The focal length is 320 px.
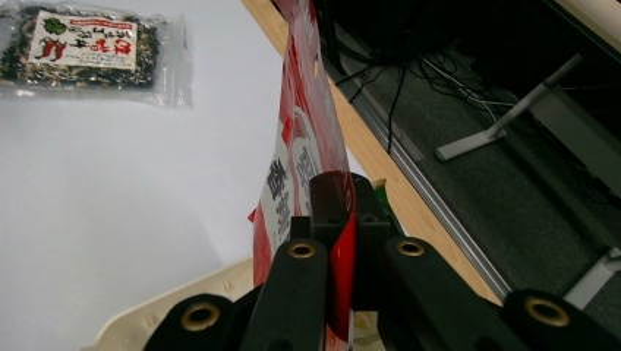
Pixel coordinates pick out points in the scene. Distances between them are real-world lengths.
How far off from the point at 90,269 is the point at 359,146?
0.389 m

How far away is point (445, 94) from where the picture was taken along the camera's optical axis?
5.834 ft

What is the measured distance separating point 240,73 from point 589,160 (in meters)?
1.548

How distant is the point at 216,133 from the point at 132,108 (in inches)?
4.54

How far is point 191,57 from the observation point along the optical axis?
0.501 m

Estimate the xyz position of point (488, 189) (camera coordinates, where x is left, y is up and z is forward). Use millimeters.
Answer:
(-833, -65, 1480)

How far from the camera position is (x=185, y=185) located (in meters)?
0.393

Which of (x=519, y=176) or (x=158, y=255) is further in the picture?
(x=519, y=176)

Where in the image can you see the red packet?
(298, 138)

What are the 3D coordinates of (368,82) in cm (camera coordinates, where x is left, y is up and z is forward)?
(-30.3, 48.4, 165.3)

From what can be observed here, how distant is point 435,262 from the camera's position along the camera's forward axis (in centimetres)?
6.6

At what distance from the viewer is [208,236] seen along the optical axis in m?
0.369

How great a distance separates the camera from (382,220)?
3.16 inches

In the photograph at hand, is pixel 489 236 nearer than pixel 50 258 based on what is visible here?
No

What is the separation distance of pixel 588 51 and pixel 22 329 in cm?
119.9

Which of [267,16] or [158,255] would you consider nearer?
[158,255]

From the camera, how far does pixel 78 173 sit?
367 millimetres

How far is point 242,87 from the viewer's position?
19.71 inches
